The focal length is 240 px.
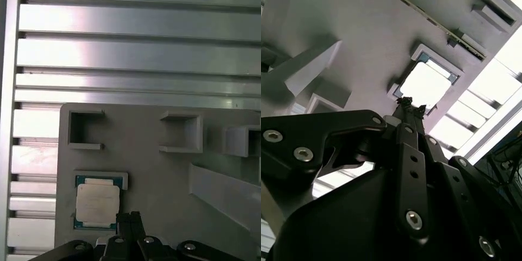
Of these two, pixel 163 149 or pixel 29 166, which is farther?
pixel 29 166

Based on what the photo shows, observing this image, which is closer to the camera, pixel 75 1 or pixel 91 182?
pixel 91 182

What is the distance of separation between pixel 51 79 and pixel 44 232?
169 mm

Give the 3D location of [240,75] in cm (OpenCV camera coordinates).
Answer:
(12.5, -6.2, 27.3)

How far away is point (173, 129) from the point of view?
0.259 m

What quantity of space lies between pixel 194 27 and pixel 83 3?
0.129 metres

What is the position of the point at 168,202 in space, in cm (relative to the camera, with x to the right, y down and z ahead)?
(4.1, 7.7, 25.6)

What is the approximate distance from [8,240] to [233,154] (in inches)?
10.11

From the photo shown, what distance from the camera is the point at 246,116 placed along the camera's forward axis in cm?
26.7

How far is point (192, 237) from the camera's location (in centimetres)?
25.7

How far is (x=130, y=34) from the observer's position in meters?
0.265

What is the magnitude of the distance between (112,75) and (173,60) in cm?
7.1

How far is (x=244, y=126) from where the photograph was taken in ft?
0.742

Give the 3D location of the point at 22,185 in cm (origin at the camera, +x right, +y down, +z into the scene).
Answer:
(-11.9, 6.1, 25.3)

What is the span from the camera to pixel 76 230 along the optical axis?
237mm

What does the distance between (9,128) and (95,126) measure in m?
0.096

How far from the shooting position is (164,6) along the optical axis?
26.9 cm

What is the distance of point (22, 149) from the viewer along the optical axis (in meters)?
0.253

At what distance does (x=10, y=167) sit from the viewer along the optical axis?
0.826 feet

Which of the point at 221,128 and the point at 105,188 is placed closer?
the point at 105,188

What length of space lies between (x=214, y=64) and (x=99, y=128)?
14.8 centimetres
